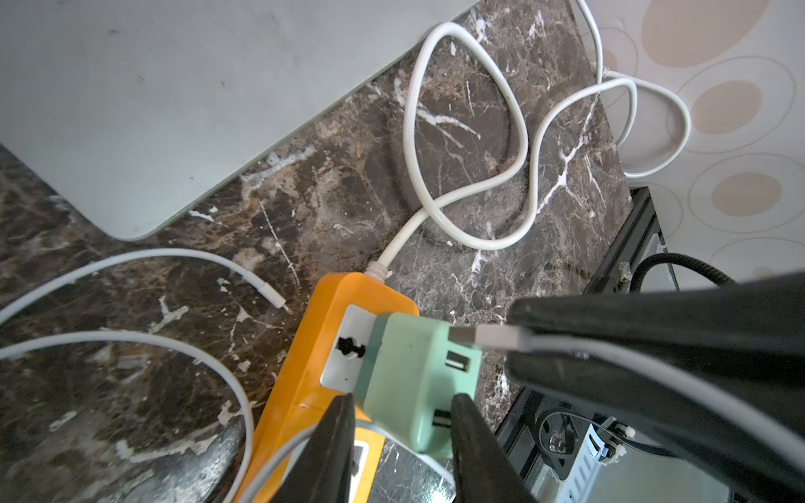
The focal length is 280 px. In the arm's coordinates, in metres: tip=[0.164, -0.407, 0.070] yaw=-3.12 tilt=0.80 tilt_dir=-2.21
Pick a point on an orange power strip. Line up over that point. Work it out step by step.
Orange power strip: at (301, 382)
Spot straight below the gripper: (398, 410)
Error right in the picture ≈ -0.024 m
Error up in the picture ≈ 0.004 m
Picture right, in the arm's axes = (cos(yaw), sin(yaw)) = (cos(-3.12), sin(-3.12)) = (-1.000, -0.022)
Picture up, in the arm's axes = (-sin(yaw), cos(yaw)) = (0.022, -1.000)
Move = error right × picture right + error up × picture up = -0.024 × (-1.000, -0.022) + 0.004 × (0.022, -1.000) = (0.024, -0.003) m
Target = tip + move = (0.164, -0.407) + (0.024, -0.003) = (0.188, -0.410) m
Length of the move = √(0.024² + (-0.003)²) = 0.024 m
Lined up before the move (within 0.02 m)? 0.024 ≥ 0.02, so no
